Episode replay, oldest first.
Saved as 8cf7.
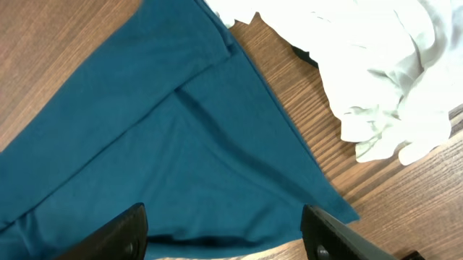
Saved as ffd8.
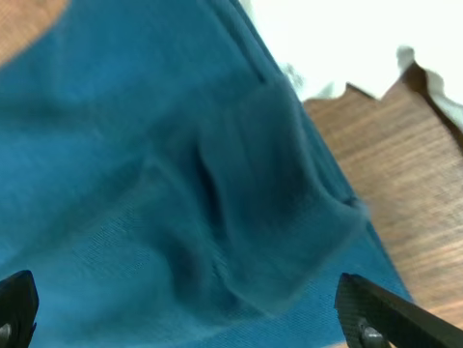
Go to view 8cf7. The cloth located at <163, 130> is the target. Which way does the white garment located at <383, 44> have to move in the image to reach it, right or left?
Left

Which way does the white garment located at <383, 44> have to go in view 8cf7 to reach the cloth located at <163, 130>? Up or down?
Down

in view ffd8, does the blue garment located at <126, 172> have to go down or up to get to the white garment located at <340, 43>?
Up

